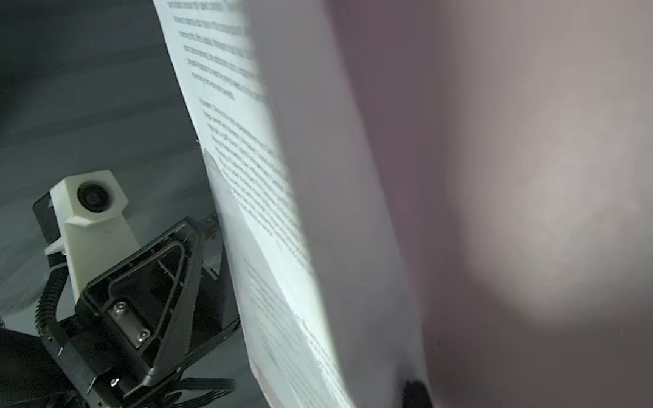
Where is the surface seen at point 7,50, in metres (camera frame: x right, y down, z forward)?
(-0.323, -0.153, 0.489)

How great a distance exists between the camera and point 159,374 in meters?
0.255

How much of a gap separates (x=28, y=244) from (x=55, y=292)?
1.038 ft

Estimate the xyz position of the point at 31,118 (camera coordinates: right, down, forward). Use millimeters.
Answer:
(-313, -91, 514)

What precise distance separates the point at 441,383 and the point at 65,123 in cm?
54.2

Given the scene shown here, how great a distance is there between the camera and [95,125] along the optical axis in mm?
532

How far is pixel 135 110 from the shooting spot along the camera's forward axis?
53.8cm

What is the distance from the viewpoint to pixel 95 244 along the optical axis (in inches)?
11.58

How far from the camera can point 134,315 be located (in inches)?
10.37

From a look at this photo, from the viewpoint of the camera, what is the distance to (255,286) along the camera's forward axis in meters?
0.176

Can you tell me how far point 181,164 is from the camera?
1.873 feet

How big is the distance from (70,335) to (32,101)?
341 millimetres

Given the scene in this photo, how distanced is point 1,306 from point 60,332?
1.220 ft

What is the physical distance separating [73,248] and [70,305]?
0.034 meters

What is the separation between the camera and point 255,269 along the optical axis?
168 millimetres

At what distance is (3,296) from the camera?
566 millimetres

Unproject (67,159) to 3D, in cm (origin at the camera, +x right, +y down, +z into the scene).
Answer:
(-28.8, -5.2, 53.6)
